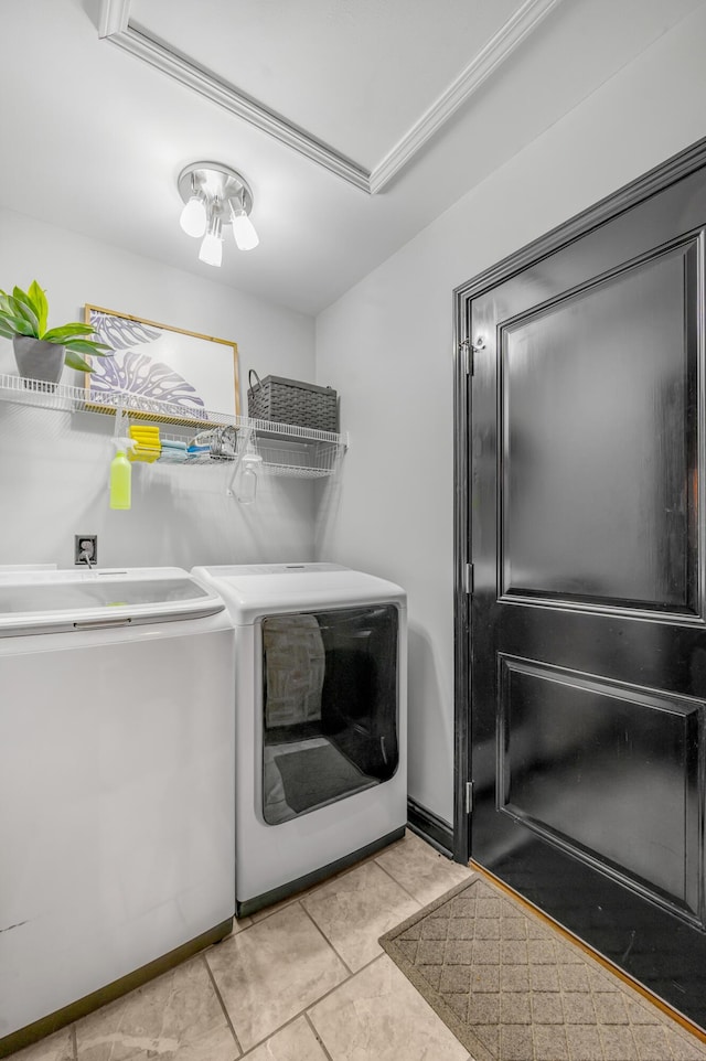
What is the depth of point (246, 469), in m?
2.236
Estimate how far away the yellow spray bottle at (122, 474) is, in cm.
180.3
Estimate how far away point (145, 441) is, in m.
1.811
